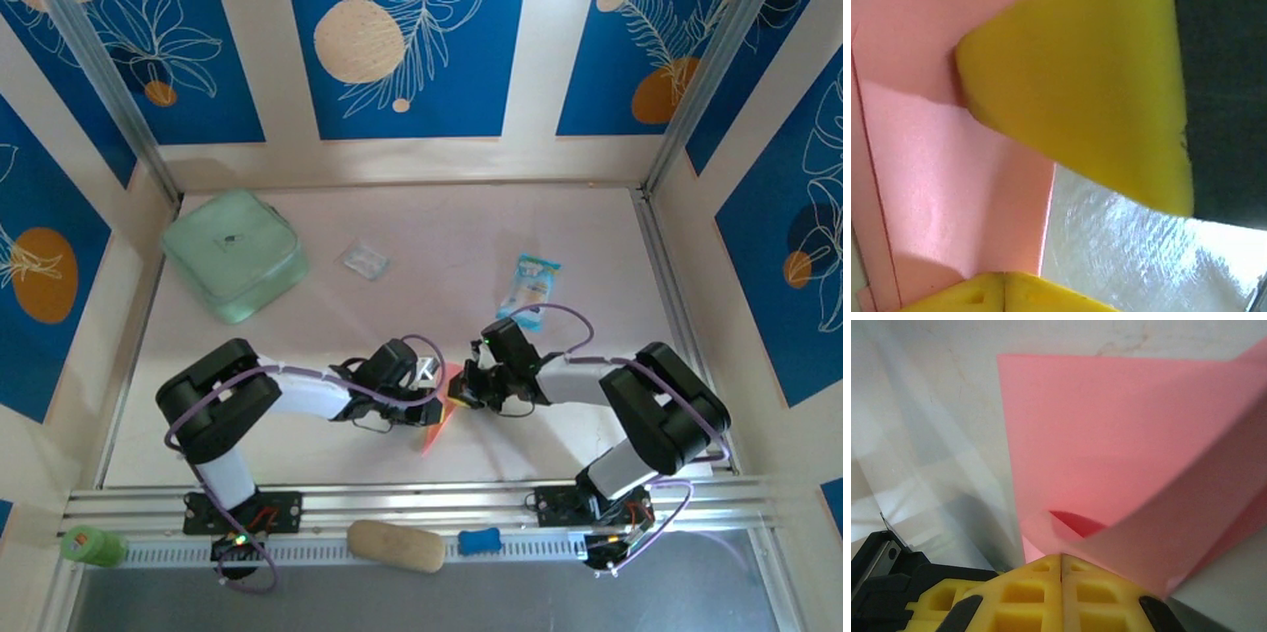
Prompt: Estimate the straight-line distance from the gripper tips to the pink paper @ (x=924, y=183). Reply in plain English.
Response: 3.2 centimetres, roughly.

